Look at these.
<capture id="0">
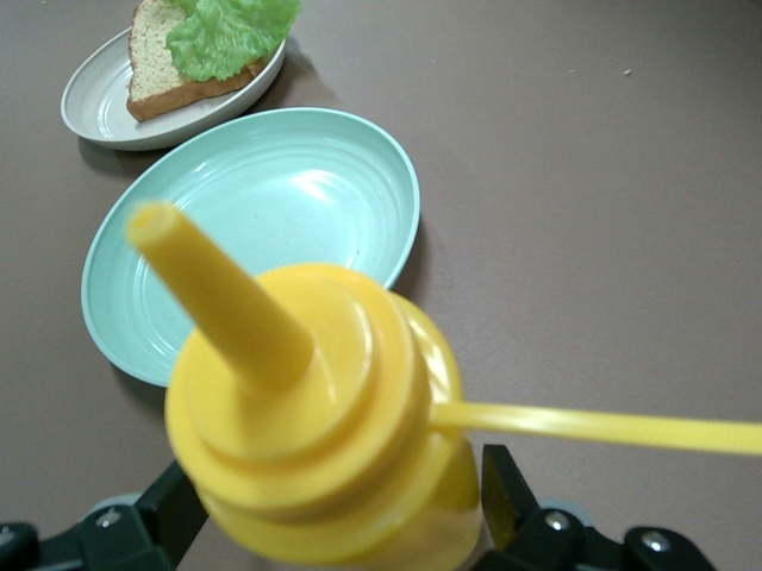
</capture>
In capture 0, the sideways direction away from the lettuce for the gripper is right.
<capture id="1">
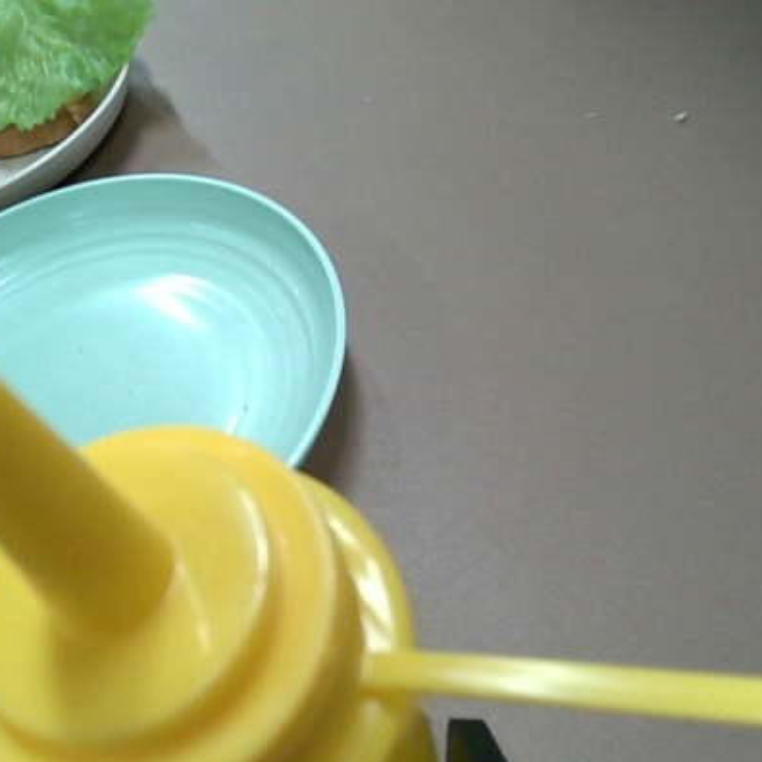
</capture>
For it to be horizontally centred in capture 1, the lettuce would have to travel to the right.
